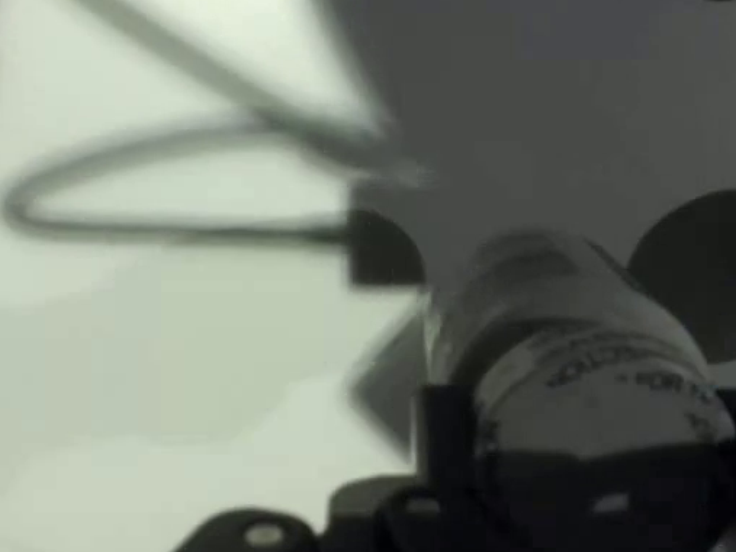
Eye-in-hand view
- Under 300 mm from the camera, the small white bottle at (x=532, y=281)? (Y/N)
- Y
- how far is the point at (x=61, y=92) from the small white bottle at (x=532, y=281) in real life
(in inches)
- 6.3 in
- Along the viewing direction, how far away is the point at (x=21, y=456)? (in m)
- 0.334 m
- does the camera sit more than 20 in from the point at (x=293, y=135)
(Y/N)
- N
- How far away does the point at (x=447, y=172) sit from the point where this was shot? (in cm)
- 29.6 cm
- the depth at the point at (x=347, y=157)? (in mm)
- 295 mm
